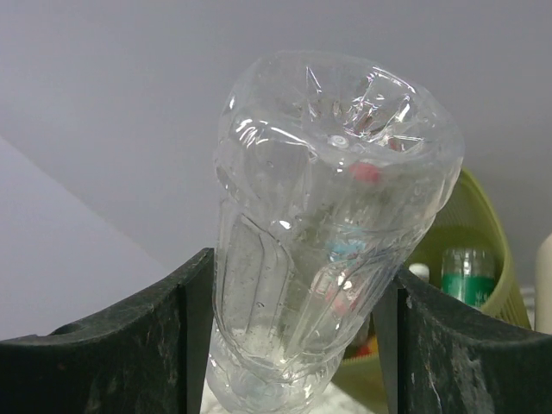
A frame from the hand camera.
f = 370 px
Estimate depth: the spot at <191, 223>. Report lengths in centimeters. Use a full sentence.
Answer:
The distance from the camera to the spot at <191, 223> is 76.9 centimetres.
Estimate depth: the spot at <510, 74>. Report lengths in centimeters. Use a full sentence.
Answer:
The distance from the camera to the spot at <510, 74> is 36.3 centimetres.
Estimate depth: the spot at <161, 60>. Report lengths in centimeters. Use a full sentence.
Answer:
The distance from the camera to the spot at <161, 60> is 51.9 centimetres.
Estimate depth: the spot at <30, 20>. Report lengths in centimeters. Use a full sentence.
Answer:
The distance from the camera to the spot at <30, 20> is 55.8 centimetres.
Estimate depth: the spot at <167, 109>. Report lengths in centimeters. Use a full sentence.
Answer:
The distance from the camera to the spot at <167, 109> is 57.4 centimetres.
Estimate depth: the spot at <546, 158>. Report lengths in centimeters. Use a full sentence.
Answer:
The distance from the camera to the spot at <546, 158> is 40.4 centimetres.
